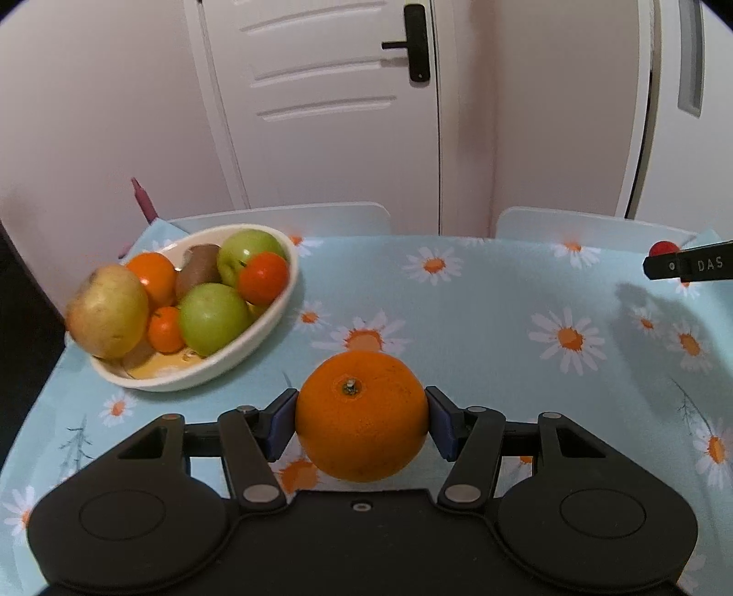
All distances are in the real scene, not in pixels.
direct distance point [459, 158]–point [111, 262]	111.6 centimetres.
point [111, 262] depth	70.8 centimetres.
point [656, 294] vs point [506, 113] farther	Point [506, 113].
